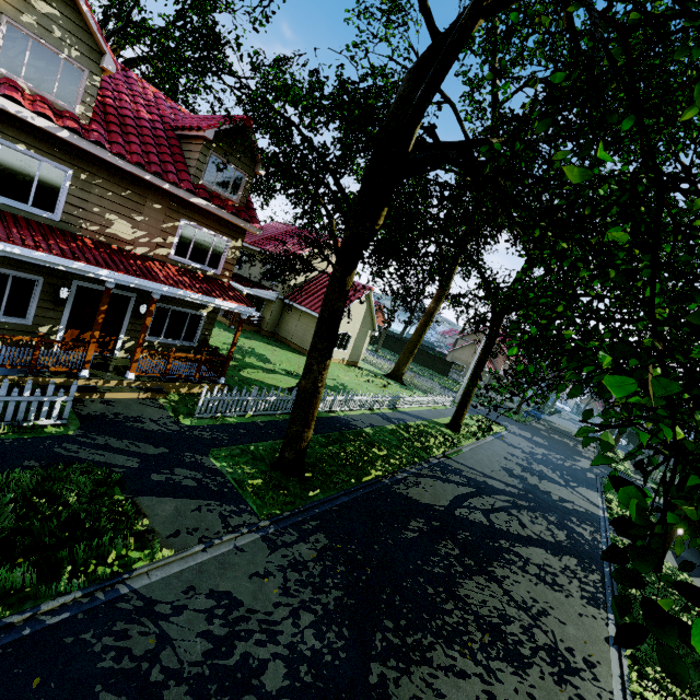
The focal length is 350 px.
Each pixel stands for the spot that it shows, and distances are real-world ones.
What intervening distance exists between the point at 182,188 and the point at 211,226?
5.90 feet

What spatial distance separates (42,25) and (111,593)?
11846mm

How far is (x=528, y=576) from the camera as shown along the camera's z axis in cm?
973

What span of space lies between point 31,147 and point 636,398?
13.4 metres

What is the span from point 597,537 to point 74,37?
23.6 meters

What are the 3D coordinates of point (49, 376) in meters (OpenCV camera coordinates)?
(-7.69, 0.69, 8.96)

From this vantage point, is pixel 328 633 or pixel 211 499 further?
pixel 211 499

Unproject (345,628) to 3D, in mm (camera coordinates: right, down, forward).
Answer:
(-85, 4794, 6027)

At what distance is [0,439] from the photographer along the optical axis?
697 cm

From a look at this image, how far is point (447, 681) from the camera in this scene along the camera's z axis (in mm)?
5805

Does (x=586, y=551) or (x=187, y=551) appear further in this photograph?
(x=586, y=551)

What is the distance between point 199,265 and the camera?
42.1ft

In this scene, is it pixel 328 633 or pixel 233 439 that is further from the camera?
pixel 233 439

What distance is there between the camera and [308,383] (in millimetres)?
9438

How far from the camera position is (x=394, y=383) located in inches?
1223

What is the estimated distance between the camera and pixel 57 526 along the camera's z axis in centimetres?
572

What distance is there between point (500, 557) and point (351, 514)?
184 inches

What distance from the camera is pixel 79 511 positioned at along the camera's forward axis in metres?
6.09

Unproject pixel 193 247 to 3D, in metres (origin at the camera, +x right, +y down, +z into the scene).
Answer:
(-5.58, -3.64, 12.45)

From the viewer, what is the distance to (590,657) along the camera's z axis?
764 centimetres

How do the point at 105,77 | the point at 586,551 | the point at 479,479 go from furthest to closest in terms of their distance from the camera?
1. the point at 479,479
2. the point at 586,551
3. the point at 105,77

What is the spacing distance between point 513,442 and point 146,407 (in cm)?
2492

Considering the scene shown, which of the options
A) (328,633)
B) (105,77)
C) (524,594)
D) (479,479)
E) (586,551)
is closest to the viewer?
(328,633)
